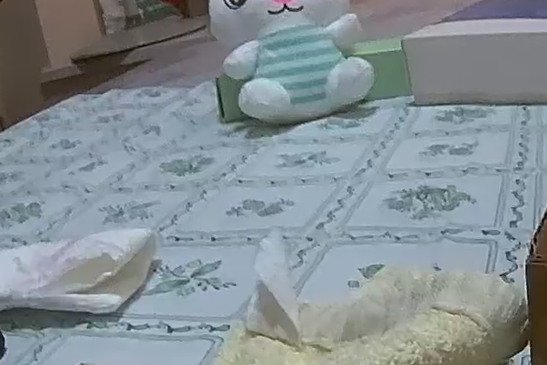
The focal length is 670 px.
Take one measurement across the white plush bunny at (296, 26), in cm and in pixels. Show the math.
True size ≈ 10.7 cm
Opposite edges: (230, 45), (350, 12)
Size in the image = √((350 - 230)² + (45 - 12)²) = 124 px
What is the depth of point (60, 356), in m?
0.276
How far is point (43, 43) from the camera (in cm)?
165.0
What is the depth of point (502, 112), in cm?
48.4
